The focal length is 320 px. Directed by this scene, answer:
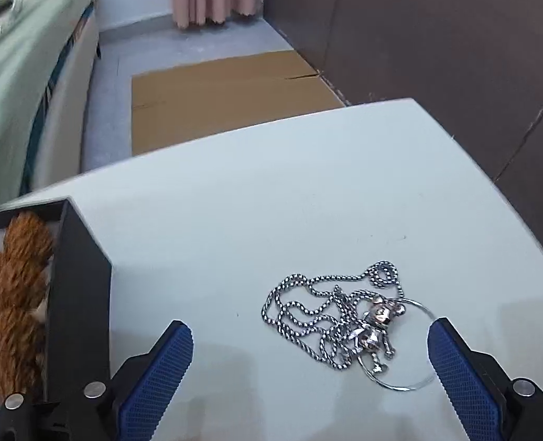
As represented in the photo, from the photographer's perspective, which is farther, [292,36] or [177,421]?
[292,36]

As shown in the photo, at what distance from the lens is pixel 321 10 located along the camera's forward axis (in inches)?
37.89

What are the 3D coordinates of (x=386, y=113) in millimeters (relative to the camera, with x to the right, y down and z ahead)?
(96, -93, 254)

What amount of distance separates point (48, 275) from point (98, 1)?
1622 mm

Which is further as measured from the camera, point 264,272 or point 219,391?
point 264,272

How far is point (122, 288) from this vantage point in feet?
0.52

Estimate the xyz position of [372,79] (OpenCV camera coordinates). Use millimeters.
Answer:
(280, -413, 836)

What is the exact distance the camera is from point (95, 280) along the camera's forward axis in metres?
0.14

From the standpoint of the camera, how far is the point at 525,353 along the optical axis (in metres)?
0.14

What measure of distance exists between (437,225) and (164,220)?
17.1 cm

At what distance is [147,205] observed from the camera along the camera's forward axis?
7.53 inches

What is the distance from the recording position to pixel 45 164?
0.46 m

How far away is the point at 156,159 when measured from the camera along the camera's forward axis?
214 millimetres

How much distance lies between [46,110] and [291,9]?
105.8cm

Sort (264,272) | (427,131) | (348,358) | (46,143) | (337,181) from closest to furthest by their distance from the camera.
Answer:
1. (348,358)
2. (264,272)
3. (337,181)
4. (427,131)
5. (46,143)

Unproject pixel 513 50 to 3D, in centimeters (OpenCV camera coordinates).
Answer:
(42.6, -32.3, 40.1)

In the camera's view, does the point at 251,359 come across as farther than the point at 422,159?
No

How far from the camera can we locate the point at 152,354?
86 mm

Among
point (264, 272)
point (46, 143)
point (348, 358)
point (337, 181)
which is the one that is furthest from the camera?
point (46, 143)

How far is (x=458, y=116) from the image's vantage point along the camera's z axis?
590 millimetres

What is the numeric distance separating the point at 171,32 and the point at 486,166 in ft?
4.93

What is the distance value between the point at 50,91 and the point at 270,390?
74.9cm

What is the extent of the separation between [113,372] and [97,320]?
1.06 inches
